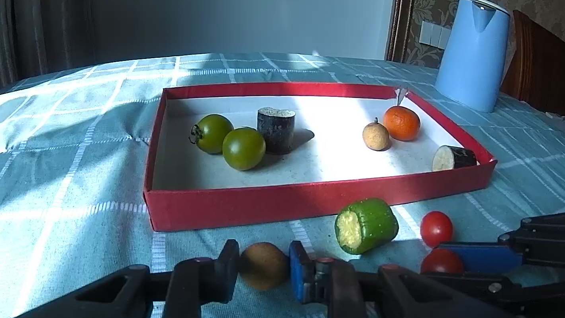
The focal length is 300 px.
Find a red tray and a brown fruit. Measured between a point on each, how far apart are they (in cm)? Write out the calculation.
Red tray: pixel (314, 197), depth ≈ 18.7 cm
Brown fruit: pixel (263, 265), depth ≈ 13.9 cm
Offset in the image plane ≈ 4.4 cm
Depth offset = 18.7 − 13.9 = 4.8 cm
Total distance = √(offset in the image plane² + depth offset²) = √(4.4² + 4.8²) = 6.5 cm
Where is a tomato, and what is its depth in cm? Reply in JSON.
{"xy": [436, 228], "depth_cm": 17.7}
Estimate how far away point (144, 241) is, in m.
0.172
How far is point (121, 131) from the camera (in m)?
0.283
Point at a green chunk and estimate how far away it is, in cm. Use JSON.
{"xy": [367, 226], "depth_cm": 16.8}
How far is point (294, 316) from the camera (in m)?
0.139
